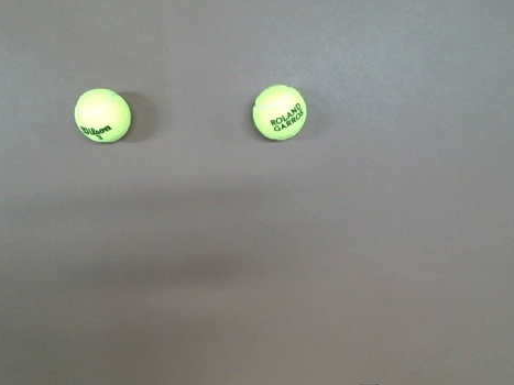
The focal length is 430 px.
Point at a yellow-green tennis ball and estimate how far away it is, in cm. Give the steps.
Pixel: (280, 105)
Endpoints: (280, 85), (280, 140)
Size in pixels = 140 − 85 = 55 px
Actual size ≈ 6.6 cm
Distance = focal length × actual size ÷ size in pixels = 430 × 6.6 ÷ 55 = 51.6 cm
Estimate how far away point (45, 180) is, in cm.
61.0
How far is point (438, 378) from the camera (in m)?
0.672
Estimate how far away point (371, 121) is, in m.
0.575
